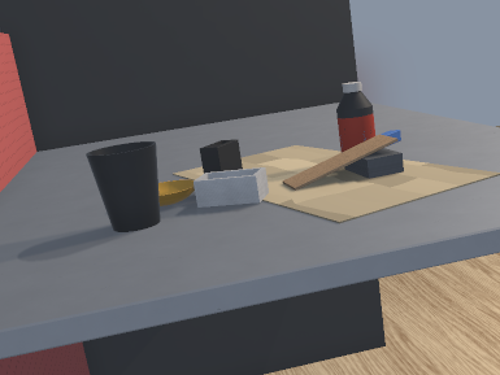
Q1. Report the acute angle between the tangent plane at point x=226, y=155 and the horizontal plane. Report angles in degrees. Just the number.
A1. 90

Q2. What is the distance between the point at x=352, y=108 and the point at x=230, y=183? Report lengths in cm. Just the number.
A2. 25.7

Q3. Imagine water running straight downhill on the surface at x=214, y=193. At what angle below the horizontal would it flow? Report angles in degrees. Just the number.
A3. 90

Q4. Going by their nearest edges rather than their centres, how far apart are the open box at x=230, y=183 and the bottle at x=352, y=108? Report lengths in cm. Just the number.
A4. 17.7

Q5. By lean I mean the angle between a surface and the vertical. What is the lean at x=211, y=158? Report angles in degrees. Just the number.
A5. 0

